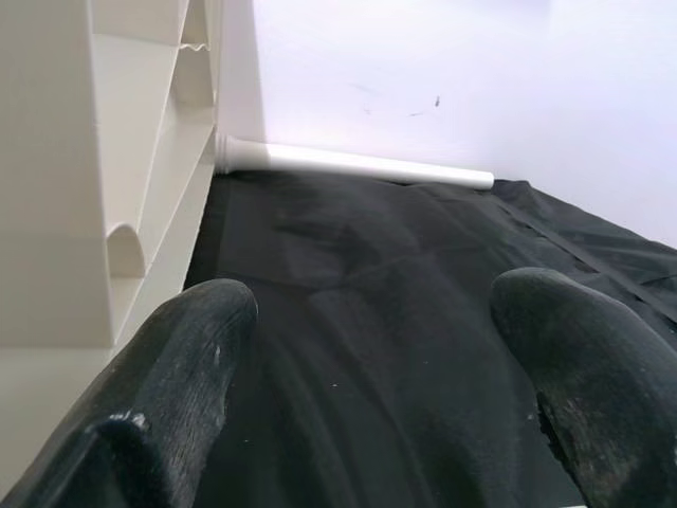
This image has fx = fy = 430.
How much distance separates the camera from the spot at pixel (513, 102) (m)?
0.601
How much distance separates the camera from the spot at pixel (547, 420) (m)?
0.079
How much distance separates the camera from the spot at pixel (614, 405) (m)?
0.064
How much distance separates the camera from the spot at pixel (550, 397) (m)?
0.076
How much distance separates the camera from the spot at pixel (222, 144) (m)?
0.528
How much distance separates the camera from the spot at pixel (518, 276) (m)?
0.093
